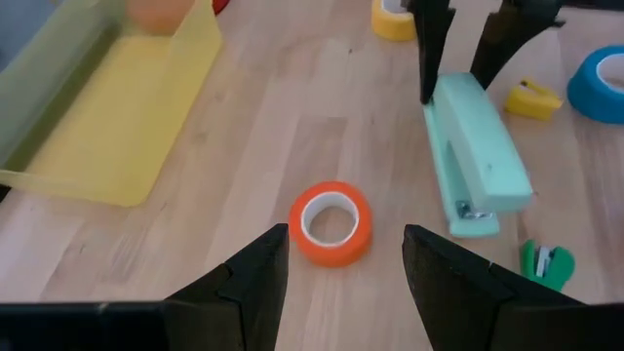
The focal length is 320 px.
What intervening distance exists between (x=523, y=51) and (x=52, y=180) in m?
0.436

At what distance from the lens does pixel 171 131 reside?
319 millimetres

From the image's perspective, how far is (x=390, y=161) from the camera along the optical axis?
272 mm

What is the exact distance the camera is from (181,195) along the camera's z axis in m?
0.295

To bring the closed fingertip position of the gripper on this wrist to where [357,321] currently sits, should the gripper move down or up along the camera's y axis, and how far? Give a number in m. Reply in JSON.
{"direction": "down", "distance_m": 0.080}

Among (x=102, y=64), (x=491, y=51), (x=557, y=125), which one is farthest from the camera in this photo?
(x=102, y=64)

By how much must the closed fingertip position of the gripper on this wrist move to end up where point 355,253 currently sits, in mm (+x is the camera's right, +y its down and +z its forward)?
(19, 34, 114)

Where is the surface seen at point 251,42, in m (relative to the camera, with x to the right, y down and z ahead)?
(-0.077, -0.165, 0.381)

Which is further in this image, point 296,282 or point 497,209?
point 296,282

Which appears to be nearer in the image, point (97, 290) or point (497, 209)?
point (497, 209)

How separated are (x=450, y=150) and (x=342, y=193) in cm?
8.2

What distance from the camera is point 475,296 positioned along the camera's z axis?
6.6 centimetres

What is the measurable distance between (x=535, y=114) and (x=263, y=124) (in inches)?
9.56

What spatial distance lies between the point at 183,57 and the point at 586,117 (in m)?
0.371

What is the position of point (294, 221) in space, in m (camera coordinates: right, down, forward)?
(-0.014, 0.032, 0.235)

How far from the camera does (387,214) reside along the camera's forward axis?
25.1 cm

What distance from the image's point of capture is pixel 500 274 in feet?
0.229

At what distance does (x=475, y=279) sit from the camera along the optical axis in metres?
0.067

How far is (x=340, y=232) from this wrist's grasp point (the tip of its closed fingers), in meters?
0.143

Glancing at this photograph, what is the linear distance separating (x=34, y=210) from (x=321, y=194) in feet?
0.988

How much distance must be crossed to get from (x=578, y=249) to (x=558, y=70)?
168mm

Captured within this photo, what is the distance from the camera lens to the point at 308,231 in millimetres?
236

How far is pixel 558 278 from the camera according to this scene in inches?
7.62

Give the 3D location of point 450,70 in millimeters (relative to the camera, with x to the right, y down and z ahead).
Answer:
(134, -106, 308)

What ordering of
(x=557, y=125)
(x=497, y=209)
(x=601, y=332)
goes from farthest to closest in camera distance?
1. (x=557, y=125)
2. (x=497, y=209)
3. (x=601, y=332)

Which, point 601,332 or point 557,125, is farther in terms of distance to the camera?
point 557,125

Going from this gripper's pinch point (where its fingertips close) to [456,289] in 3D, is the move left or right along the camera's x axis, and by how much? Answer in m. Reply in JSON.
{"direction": "right", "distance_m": 0.023}
